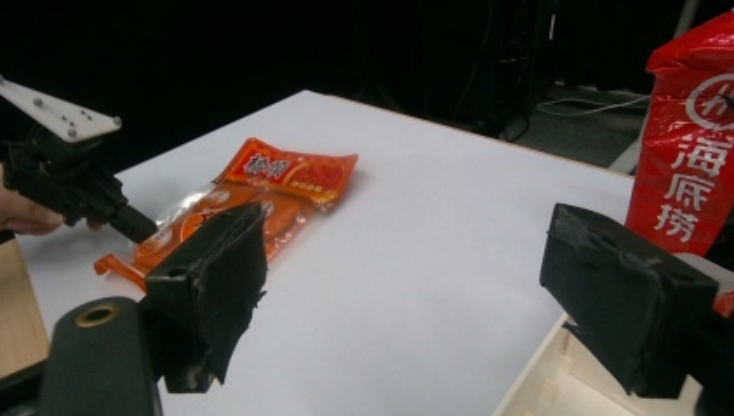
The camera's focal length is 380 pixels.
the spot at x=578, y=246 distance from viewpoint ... 8.2 cm
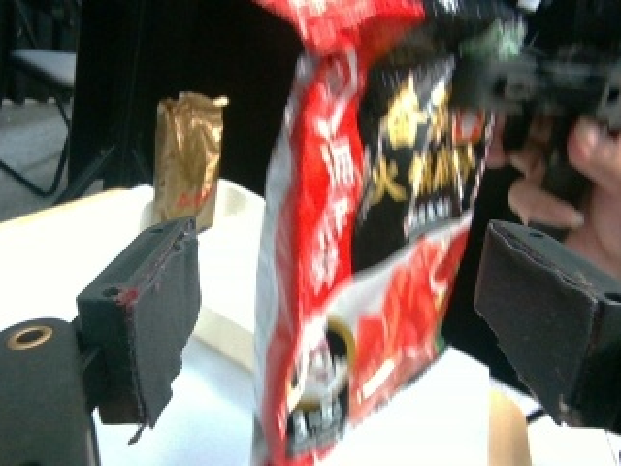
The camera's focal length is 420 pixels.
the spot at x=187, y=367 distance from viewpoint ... 34.4 cm
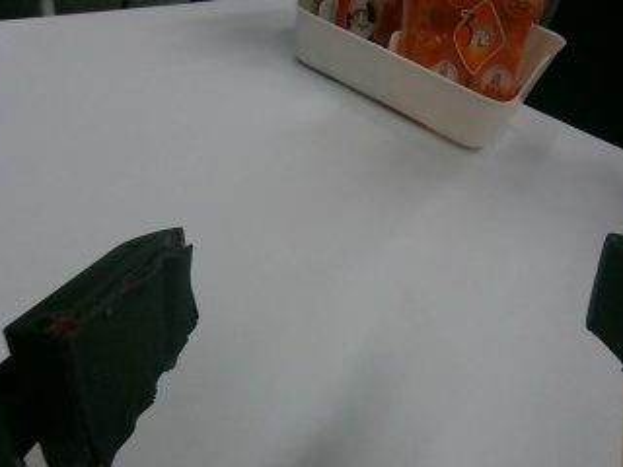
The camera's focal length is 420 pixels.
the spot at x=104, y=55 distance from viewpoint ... 34.9 cm
